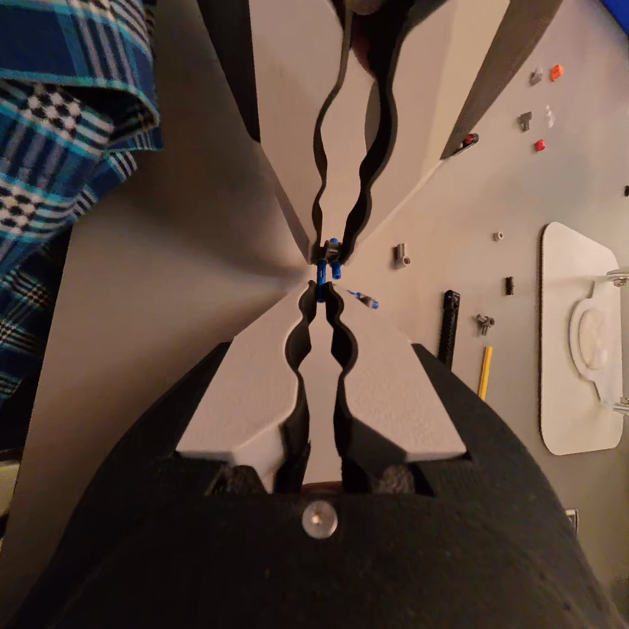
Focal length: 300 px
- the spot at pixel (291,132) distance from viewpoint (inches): 4
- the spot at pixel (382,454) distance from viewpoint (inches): 3
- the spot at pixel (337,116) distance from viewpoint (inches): 7
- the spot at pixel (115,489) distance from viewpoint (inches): 2
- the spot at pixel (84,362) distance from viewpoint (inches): 5
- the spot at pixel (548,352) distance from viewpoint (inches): 11
